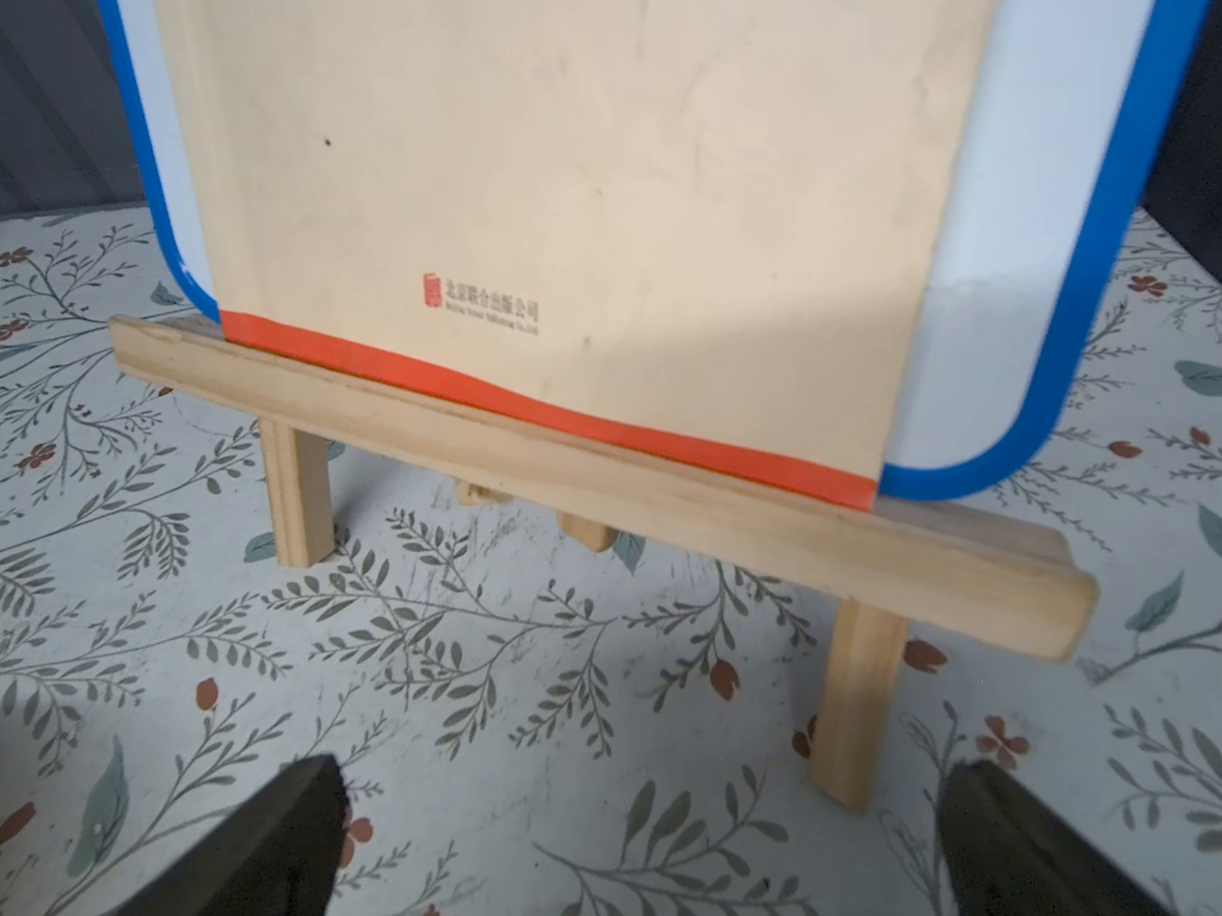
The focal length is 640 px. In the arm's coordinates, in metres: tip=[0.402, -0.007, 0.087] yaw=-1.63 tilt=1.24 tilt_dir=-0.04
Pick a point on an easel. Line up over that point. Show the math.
Easel: at (602, 483)
Where the gripper would land: (671, 907)
Error right in the image ≈ -0.010 m
Error up in the image ≈ 0.053 m
Image right, in the arm's axes = (cos(yaw), sin(yaw)) = (cos(-1.63), sin(-1.63)) = (-0.059, -0.998)
Image up, in the arm's axes = (-sin(yaw), cos(yaw)) = (0.998, -0.059)
Move = error right × image right + error up × image up = -0.010 × (-0.059, -0.998) + 0.053 × (0.998, -0.059) = (0.053, 0.007) m
New position = tip + move = (0.402, -0.007) + (0.053, 0.007) = (0.455, 0.000) m
Length of the move = √(0.053² + 0.007²) = 0.053 m
Lined up already (within 0.02 m)? 0.053 ≥ 0.02, so no
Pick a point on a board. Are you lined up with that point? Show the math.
Board: at (1045, 169)
Where the gripper would land: (671, 907)
Error right in the image ≈ 0.062 m
Error up in the image ≈ 0.061 m
Image right, in the arm's axes = (cos(yaw), sin(yaw)) = (cos(-1.63), sin(-1.63)) = (-0.059, -0.998)
Image up, in the arm's axes = (-sin(yaw), cos(yaw)) = (0.998, -0.059)
Move = error right × image right + error up × image up = 0.062 × (-0.059, -0.998) + 0.061 × (0.998, -0.059) = (0.057, -0.065) m
New position = tip + move = (0.402, -0.007) + (0.057, -0.065) = (0.459, -0.072) m
Length of the move = √(0.057² + (-0.065)²) = 0.086 m
Lined up (within 0.02 m)? 0.086 ≥ 0.02, so no
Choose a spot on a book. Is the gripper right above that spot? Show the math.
Book: at (602, 119)
Where the gripper would land: (671, 907)
Error right in the image ≈ -0.006 m
Error up in the image ≈ 0.078 m
Image right, in the arm's axes = (cos(yaw), sin(yaw)) = (cos(-1.63), sin(-1.63)) = (-0.059, -0.998)
Image up, in the arm's axes = (-sin(yaw), cos(yaw)) = (0.998, -0.059)
Move = error right × image right + error up × image up = -0.006 × (-0.059, -0.998) + 0.078 × (0.998, -0.059) = (0.078, 0.001) m
New position = tip + move = (0.402, -0.007) + (0.078, 0.001) = (0.480, -0.006) m
Length of the move = √(0.078² + 0.001²) = 0.078 m
Lined up (within 0.02 m)? 0.078 ≥ 0.02, so no
